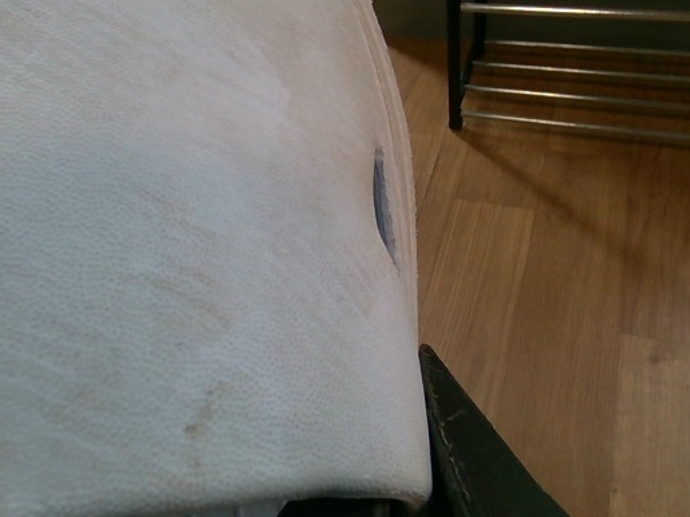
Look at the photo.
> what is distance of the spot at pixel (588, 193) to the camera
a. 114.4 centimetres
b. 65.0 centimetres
b
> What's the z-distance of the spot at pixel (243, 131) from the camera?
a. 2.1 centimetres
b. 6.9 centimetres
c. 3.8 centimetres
b
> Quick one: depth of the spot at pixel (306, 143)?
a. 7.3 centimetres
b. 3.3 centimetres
a
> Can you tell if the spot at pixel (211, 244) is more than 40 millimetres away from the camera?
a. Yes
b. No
a
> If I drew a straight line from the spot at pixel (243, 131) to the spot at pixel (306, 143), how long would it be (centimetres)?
0.9 centimetres
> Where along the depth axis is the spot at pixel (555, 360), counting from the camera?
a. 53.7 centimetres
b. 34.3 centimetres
a
